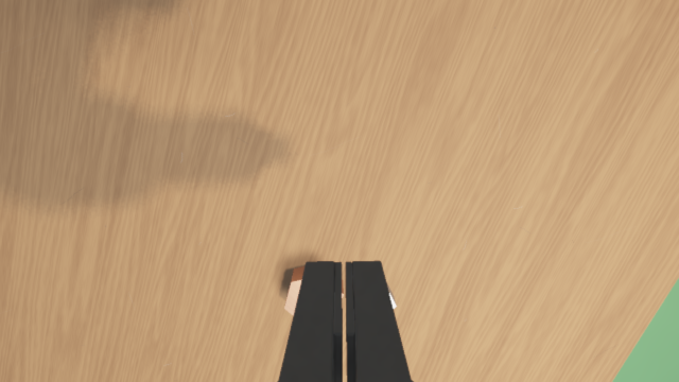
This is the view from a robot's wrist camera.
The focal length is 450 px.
I'm trying to figure out if point (645, 119) or point (537, 311) is closer to the camera. Which?
Answer:
Point (645, 119).
I'm trying to figure out if point (486, 320) or point (273, 115) is closer to the camera. Which?
Answer:
Point (273, 115).
Check whether the distance from the camera to point (527, 169) is below 20 centimetres.
Answer:
No.
Give the depth of point (254, 295) relative to the camera.
Answer:
34.3 centimetres.
Distance from camera to point (632, 278): does it exceed 10 centimetres?
Answer:
Yes.
How far does point (645, 119) sit from point (632, 278)?
Answer:
12.2 centimetres.
Based on this photo, what's the distance between point (254, 295) and point (486, 320)?
Answer:
18.3 centimetres.
Roughly how far is point (273, 115) from point (527, 169) in the actual scene?
Answer:
18.0 centimetres.
